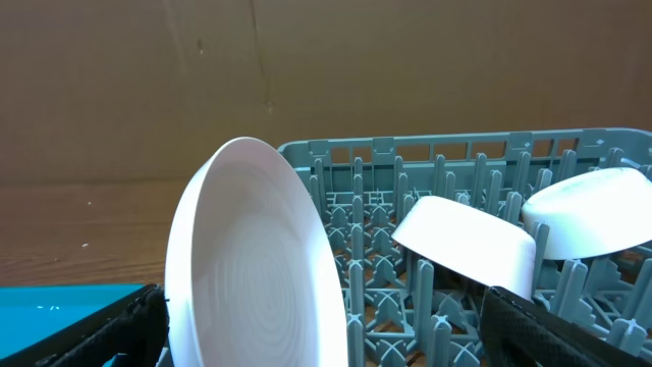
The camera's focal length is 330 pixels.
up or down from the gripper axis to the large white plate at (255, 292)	Down.
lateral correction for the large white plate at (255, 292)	Left: 4.0cm.
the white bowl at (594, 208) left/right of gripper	Right.
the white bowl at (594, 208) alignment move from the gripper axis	Right: 23.1cm, then down: 6.6cm.
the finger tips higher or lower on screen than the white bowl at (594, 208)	Lower.
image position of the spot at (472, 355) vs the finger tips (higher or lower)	Lower.
